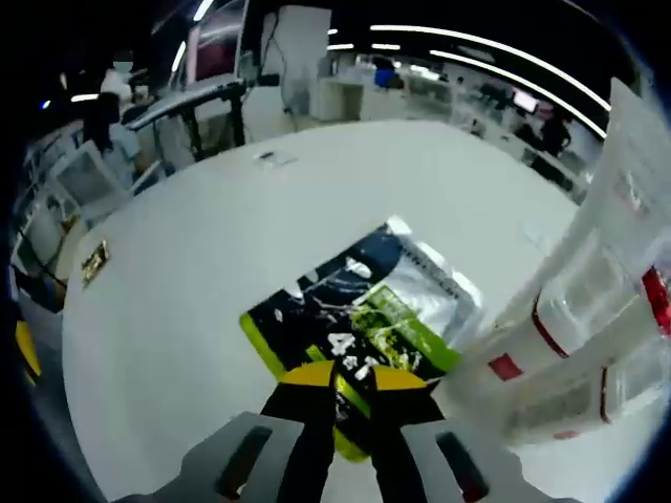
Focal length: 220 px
- which is deeper the spot at pixel <423, 139> or the sachet at <362, 314>
- The spot at pixel <423, 139> is more distant.
- Let me know the depth of the spot at pixel <216, 423>. Answer in centimetres.
- Depth: 8.5 centimetres.
- From the camera, how far is the spot at pixel <429, 359>, in centimetres?
- I'd say 12.5 centimetres.
